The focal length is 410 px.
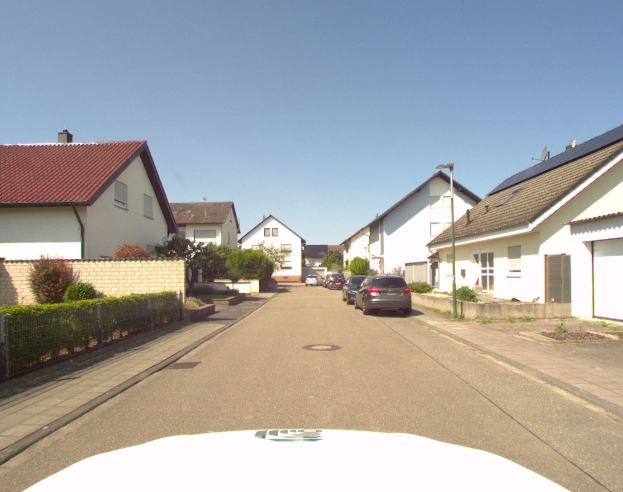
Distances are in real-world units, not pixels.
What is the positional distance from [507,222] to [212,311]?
12540mm

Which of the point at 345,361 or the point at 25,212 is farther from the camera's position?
the point at 25,212

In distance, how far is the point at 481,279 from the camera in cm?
2140

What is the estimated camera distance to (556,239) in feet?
52.5

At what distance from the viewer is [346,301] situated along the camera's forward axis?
77.5ft

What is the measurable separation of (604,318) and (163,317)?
12.3 m

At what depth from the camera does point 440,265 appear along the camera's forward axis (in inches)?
1075

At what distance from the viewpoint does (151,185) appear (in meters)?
23.5

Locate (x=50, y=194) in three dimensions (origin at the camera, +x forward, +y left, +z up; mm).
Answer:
(15937, 10435, 2021)

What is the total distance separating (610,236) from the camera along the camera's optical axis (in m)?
11.8

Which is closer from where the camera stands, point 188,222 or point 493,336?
point 493,336

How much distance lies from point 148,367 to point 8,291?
9.50 meters

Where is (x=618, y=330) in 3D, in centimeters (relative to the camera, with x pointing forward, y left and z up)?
(1024, -722, -201)

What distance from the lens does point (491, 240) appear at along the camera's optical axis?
20.1 metres

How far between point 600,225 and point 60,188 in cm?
1874

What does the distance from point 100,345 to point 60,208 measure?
10.1m

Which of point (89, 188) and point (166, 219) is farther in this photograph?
point (166, 219)

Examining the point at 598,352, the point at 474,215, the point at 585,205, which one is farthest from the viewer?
the point at 474,215

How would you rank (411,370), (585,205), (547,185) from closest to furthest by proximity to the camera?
(411,370), (585,205), (547,185)

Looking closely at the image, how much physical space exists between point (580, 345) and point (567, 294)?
273 inches

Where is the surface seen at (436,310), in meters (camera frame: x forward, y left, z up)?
(16.86, -4.94, -2.57)

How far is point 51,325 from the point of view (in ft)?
22.0

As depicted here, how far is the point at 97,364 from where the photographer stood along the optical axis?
6835mm
